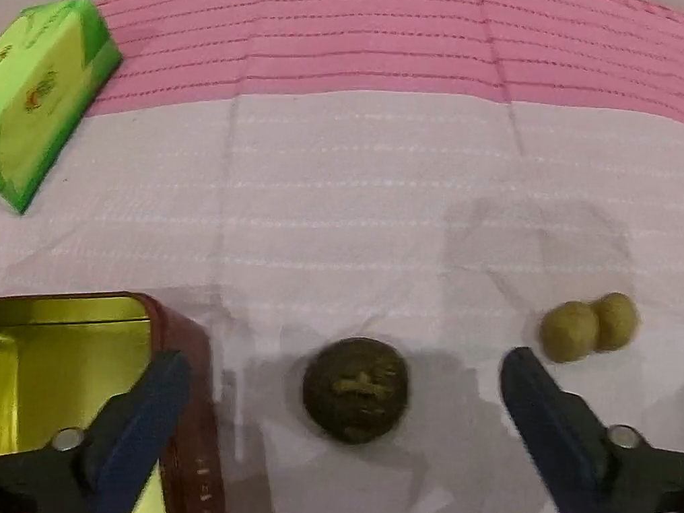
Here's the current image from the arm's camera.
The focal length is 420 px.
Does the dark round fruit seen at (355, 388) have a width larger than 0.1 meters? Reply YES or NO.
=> NO
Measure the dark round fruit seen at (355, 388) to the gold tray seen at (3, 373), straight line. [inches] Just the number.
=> 7.8
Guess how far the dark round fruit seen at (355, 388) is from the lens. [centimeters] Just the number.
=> 13.9
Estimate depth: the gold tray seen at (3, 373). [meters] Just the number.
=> 0.164
